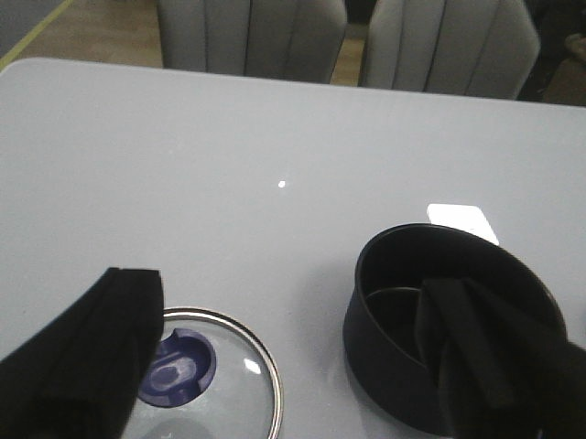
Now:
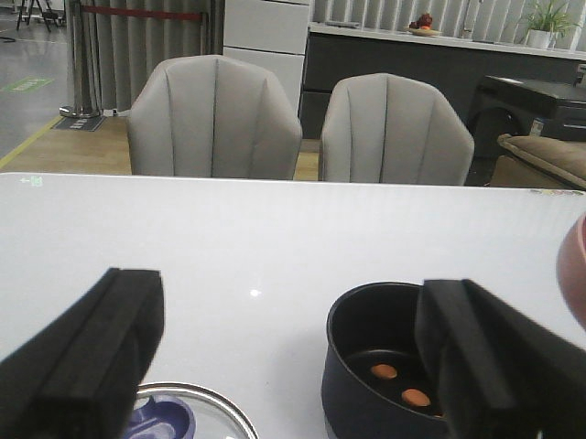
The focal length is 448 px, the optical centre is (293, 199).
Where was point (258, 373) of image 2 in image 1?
[281, 302]
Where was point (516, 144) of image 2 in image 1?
[584, 47]
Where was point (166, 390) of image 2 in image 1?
[190, 315]
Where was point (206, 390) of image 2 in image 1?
[228, 318]
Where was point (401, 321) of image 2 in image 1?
[433, 264]
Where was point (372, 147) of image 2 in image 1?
[423, 43]
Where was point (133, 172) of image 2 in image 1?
[163, 57]
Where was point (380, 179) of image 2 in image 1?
[427, 80]
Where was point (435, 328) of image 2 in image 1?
on the gripper
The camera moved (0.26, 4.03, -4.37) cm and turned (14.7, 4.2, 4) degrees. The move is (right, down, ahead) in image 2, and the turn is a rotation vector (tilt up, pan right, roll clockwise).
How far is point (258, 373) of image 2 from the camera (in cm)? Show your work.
Same point in image 1: (281, 302)
Lens distortion: small
Corrected for the turn = (281, 302) rotated by (-14.7, -4.2, -4) degrees = (257, 436)
Shift in y = 436 - 373 = 63 px
Pixels from centre = 436 - 199 = 237 px
Depth = (focal length * move down - pixels from centre * move ahead) / shift = (448 * 4.03 - 237 * (-4.37)) / 63 = (1805.44 - (-1035.69)) / 63 = 2841.13 / 63 = 45.1 cm
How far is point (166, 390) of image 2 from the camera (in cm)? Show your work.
Same point in image 1: (190, 315)
Lens distortion: small
Corrected for the turn = (190, 315) rotated by (-14.7, -4.2, -4) degrees = (155, 463)
Shift in y = 463 - 390 = 73 px
Pixels from centre = 463 - 199 = 264 px
Depth = (focal length * move down - pixels from centre * move ahead) / shift = (448 * 4.03 - 264 * (-4.37)) / 73 = (1805.44 - (-1153.68)) / 73 = 2959.12 / 73 = 40.5 cm
